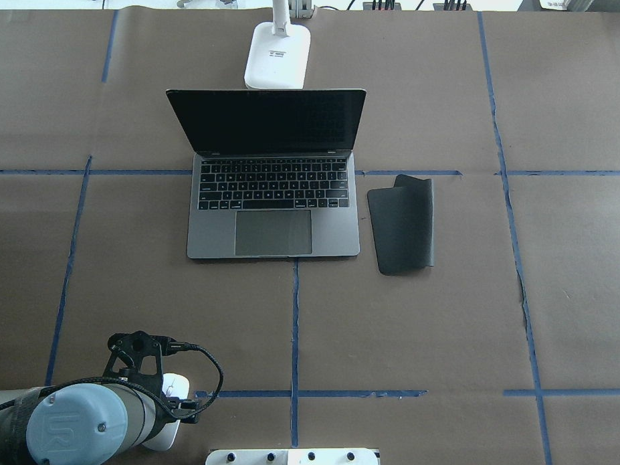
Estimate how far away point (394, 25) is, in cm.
102.9
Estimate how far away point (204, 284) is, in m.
0.82
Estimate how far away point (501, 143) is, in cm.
92.6
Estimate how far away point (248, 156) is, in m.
0.90
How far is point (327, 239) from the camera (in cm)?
83.9
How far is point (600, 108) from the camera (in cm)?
95.1
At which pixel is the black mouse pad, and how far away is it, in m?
(402, 213), 0.862 m
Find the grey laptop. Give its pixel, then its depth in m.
(273, 175), 0.890 m
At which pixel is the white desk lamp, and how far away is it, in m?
(277, 57), 0.969 m
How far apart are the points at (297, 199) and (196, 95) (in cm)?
30.4
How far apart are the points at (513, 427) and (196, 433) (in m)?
0.50
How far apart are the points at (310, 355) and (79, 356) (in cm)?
38.0
